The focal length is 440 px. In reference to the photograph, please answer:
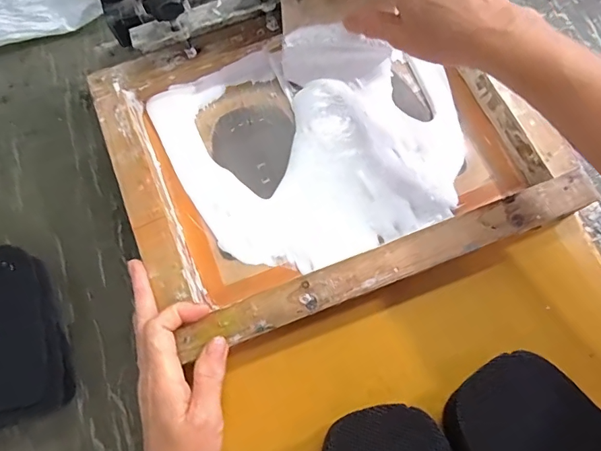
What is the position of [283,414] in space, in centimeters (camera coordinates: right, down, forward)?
(-1.2, 14.5, 34.4)

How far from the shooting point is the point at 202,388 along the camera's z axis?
306 mm

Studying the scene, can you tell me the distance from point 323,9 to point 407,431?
329 millimetres

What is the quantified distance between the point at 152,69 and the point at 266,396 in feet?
0.973

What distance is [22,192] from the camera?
0.459m

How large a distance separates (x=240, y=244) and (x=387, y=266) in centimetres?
12.5

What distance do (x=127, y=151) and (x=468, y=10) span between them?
0.284m

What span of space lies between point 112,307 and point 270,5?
31.1 centimetres

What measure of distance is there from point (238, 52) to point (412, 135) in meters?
0.177

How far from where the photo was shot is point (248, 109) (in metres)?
0.414

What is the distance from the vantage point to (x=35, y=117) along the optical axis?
486mm

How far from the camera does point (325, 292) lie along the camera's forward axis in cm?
33.6

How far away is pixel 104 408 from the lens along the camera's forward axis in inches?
15.51

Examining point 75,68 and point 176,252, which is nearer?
point 176,252

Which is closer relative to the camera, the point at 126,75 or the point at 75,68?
the point at 126,75

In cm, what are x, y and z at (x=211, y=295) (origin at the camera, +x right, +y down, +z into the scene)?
(-7.3, 5.8, 36.8)

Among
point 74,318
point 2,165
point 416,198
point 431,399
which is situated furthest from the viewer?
point 2,165

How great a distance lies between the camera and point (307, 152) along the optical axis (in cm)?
39.0

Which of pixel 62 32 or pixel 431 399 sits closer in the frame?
pixel 431 399

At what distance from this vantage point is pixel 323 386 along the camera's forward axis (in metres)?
0.350

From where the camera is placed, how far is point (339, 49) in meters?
0.385

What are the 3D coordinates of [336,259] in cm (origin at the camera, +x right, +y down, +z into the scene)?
(3.0, 2.8, 36.8)

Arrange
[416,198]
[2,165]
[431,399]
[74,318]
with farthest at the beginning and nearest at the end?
1. [2,165]
2. [74,318]
3. [416,198]
4. [431,399]
